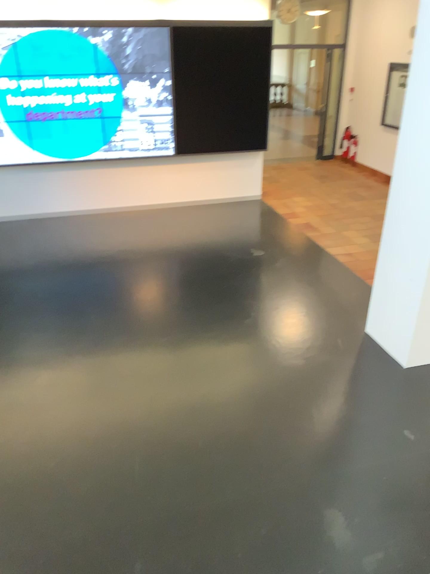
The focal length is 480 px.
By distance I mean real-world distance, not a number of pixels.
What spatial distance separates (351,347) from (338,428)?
1.06m

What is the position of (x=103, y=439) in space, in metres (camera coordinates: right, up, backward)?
(-0.77, -1.09, -3.29)

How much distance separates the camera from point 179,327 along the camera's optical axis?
4609 millimetres

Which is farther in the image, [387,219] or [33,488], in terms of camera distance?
[387,219]

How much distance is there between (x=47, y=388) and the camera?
12.4 feet

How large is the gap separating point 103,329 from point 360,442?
8.26 feet

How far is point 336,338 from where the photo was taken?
4.40 m

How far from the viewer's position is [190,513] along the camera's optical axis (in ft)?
9.13

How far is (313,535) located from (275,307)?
2.54m

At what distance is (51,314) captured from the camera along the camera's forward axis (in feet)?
15.7

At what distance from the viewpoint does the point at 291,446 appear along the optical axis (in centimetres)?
323

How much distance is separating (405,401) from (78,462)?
2427 millimetres

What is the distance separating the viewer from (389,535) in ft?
8.72

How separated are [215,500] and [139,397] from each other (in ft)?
3.61

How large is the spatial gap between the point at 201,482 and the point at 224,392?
875 millimetres

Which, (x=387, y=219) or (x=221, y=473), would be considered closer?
(x=221, y=473)

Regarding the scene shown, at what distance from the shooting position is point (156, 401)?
365 centimetres

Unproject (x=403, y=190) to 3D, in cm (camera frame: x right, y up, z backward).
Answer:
(152, 72, -383)

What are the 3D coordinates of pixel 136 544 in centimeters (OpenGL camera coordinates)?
(-42, -144, -260)

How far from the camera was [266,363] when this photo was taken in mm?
4094
